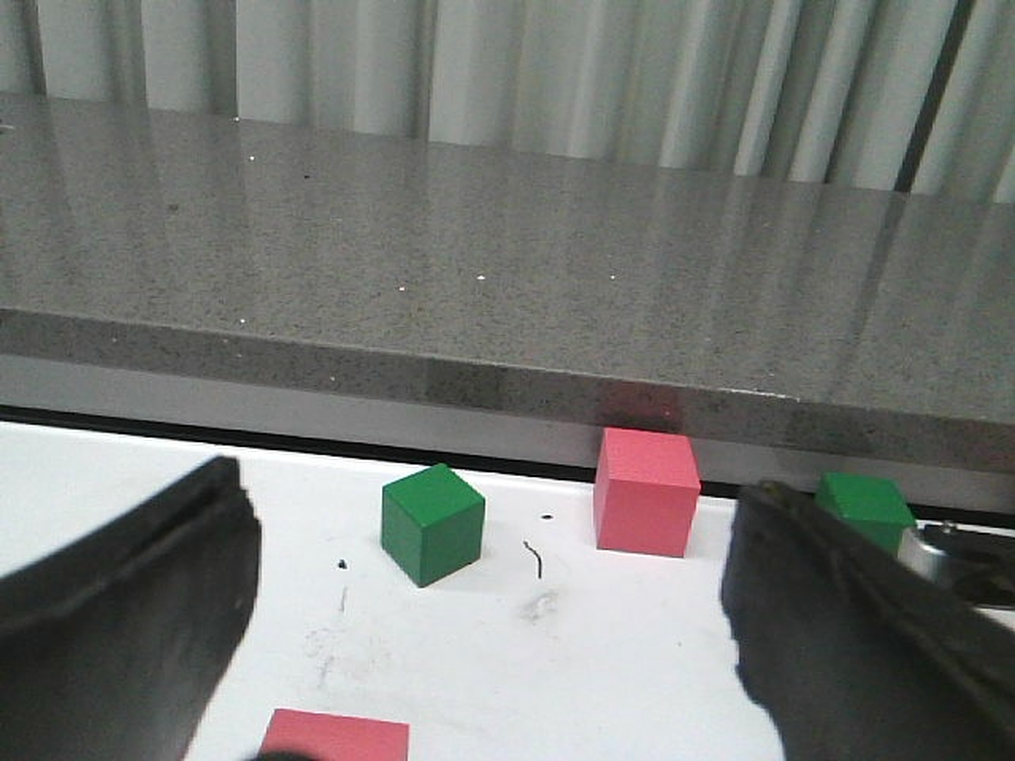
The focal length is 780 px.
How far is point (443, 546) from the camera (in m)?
0.481
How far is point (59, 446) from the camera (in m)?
0.577
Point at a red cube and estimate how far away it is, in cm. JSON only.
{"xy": [647, 489], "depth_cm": 50.4}
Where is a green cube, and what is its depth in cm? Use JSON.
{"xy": [432, 522], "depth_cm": 46.7}
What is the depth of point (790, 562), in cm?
9.2
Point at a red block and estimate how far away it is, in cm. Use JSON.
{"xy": [335, 736], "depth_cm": 32.6}
